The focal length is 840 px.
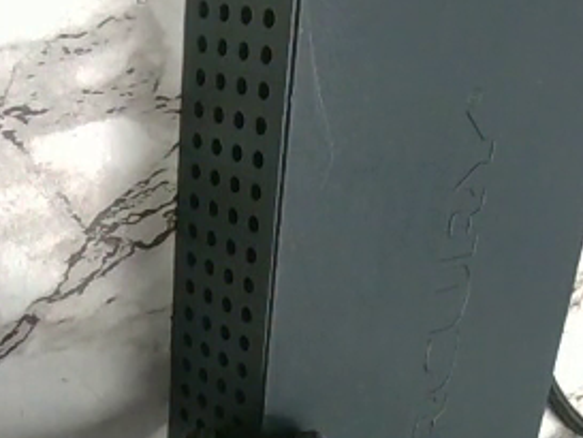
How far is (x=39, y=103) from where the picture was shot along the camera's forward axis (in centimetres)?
12.3

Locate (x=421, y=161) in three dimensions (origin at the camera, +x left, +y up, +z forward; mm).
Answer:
(-22, 10, 147)

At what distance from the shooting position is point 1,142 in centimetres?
12.0

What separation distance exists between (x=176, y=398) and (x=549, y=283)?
0.297ft

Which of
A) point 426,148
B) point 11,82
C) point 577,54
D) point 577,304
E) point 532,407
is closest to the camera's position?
point 11,82

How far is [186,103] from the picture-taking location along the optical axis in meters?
0.139

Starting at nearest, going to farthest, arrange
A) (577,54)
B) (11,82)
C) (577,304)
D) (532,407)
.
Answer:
(11,82) < (577,54) < (532,407) < (577,304)

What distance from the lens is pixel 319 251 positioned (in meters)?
0.135

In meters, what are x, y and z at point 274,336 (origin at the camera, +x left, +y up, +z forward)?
(0.003, -0.019, 0.133)

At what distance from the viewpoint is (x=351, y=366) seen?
0.485ft

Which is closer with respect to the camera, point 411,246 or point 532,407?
point 411,246

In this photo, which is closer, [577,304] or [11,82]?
[11,82]

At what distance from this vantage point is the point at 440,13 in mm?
141

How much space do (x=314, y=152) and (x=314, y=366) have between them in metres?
0.037

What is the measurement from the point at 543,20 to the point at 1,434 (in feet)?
0.398

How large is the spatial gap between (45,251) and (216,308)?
2.9cm

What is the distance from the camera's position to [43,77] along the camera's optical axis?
12.3 cm

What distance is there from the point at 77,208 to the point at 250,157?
0.028 meters

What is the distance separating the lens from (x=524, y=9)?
0.157m

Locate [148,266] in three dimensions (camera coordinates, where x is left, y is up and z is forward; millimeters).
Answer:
(24, -8, 144)

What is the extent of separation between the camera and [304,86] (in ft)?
0.409
